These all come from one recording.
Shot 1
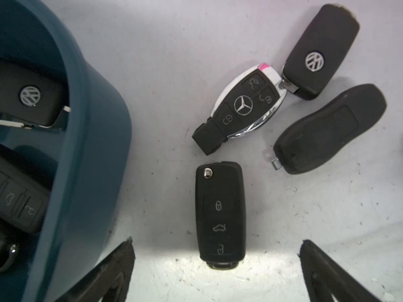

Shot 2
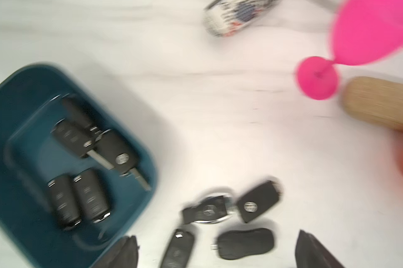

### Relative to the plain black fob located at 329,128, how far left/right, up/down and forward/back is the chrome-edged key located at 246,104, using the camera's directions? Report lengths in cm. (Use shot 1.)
5.2 to the left; 1.5 up; 0.5 forward

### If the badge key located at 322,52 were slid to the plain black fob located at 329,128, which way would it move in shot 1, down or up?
down

